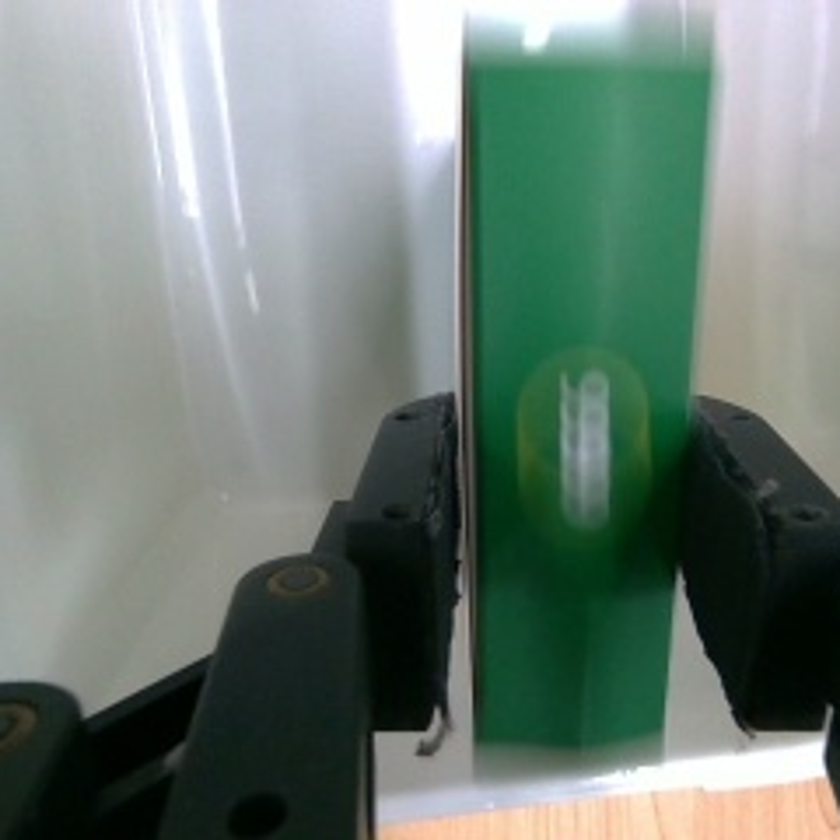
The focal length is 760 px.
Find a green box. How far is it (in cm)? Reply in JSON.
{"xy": [586, 103], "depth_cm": 7.5}
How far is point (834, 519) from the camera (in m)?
0.07
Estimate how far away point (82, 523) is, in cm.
17.4
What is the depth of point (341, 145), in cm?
21.2
